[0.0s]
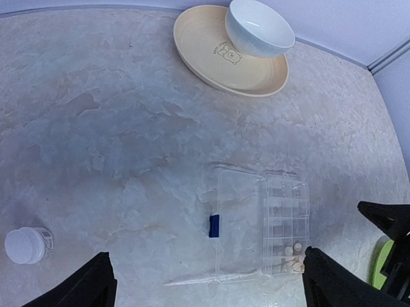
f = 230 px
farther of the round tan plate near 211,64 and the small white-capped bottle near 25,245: round tan plate
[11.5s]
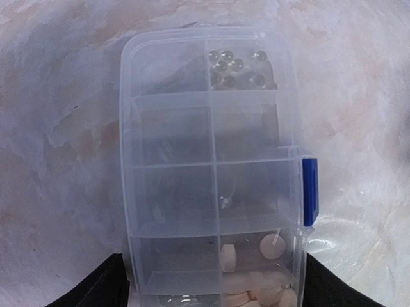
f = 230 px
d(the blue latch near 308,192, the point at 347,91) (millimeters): 60
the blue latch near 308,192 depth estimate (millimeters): 84
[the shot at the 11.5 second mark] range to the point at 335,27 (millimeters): 99
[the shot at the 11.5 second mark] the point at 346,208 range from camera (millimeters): 98
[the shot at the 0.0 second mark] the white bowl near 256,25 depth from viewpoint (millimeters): 345
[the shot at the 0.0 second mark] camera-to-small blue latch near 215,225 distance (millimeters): 243
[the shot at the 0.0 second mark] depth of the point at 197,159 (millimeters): 270
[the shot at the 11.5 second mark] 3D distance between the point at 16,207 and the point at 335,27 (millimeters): 209
